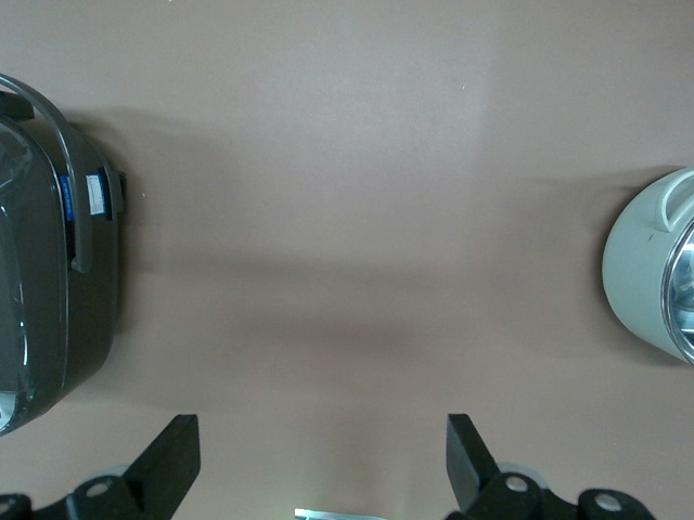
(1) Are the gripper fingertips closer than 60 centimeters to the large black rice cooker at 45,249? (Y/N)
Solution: Y
